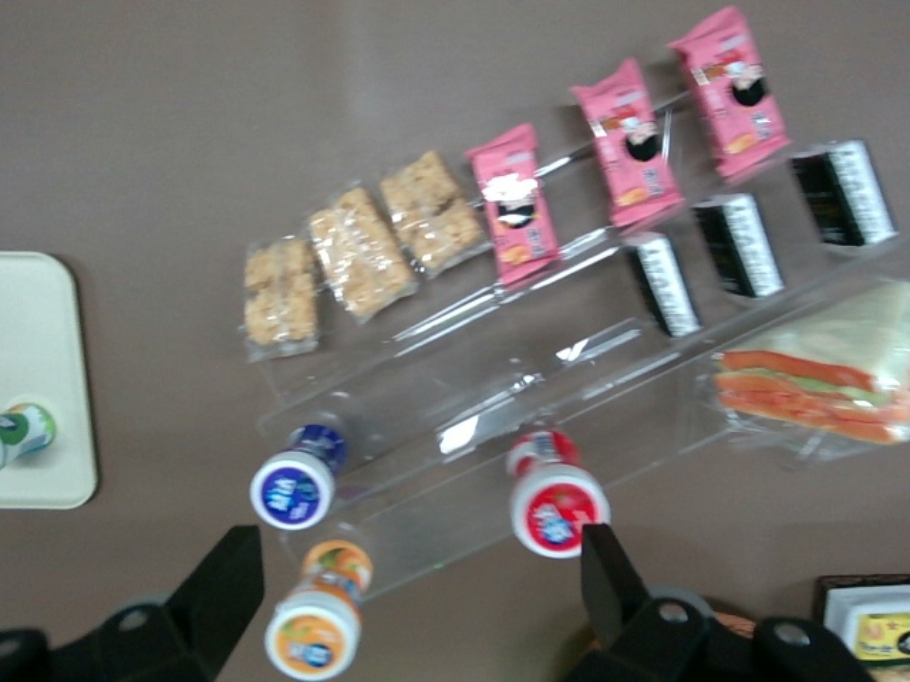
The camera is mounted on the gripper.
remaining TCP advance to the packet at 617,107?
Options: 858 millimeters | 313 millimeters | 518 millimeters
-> 313 millimeters
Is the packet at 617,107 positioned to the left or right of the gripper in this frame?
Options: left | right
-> right
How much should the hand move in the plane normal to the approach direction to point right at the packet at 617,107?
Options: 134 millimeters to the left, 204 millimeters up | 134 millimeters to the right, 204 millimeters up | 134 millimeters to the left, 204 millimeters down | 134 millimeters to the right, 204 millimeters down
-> 134 millimeters to the right, 204 millimeters up
